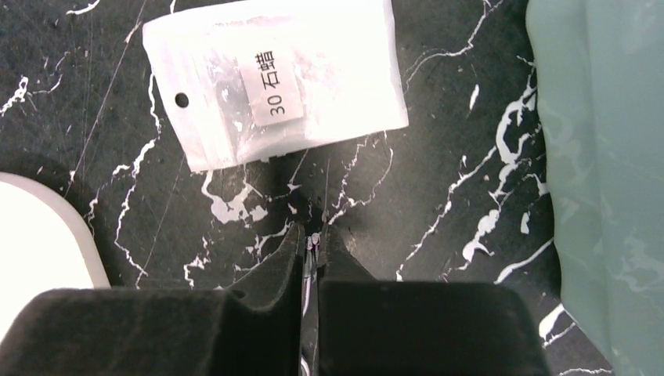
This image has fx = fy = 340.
What's farther from the viewpoint: the spot at (278,270) or the spot at (524,150)?
It would be the spot at (524,150).
Guess how far the spot at (402,52) is from the lens. A rough figure will do.
About 5 inches.
Which has the larger distance to the camera, the spot at (99,214) or the spot at (621,305)?
I think the spot at (99,214).
